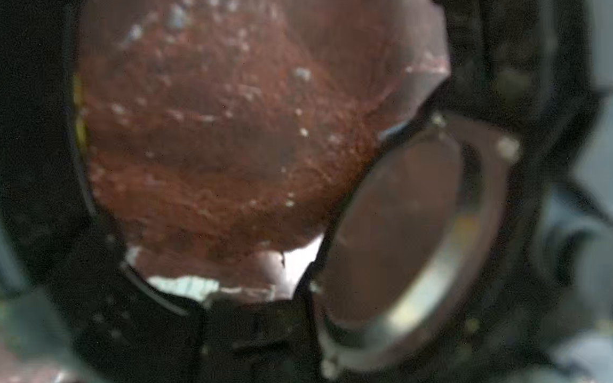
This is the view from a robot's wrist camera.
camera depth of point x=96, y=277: 5 cm.
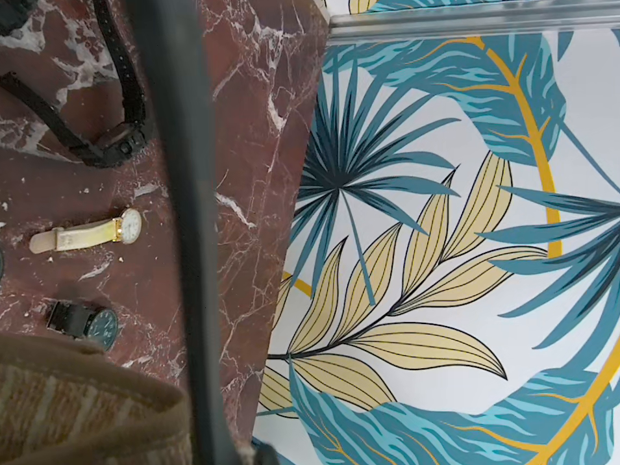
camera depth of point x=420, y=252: 73 cm.
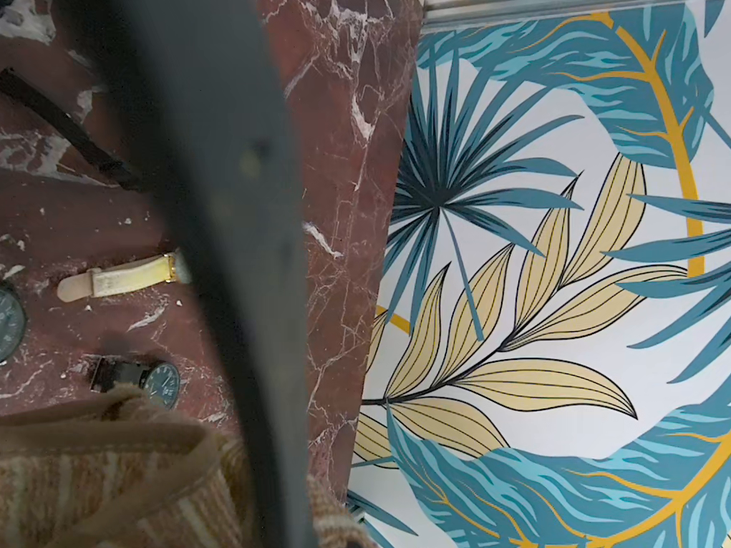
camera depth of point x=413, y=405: 74 cm.
